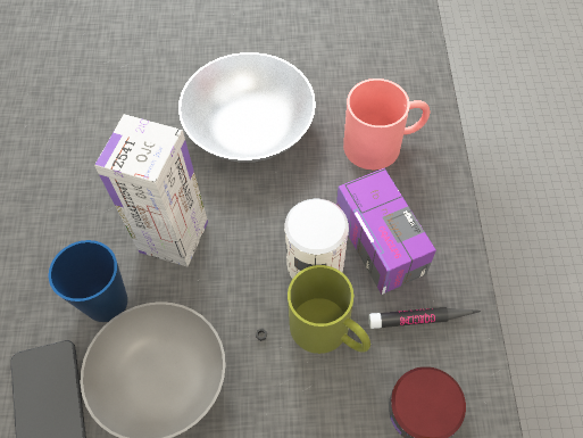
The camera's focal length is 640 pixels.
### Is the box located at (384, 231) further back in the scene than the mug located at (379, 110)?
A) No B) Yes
A

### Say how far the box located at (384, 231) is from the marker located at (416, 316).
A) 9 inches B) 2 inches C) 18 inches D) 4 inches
D

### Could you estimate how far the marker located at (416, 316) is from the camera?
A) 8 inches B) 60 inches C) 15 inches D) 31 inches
D

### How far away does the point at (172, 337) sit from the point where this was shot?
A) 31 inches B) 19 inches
A

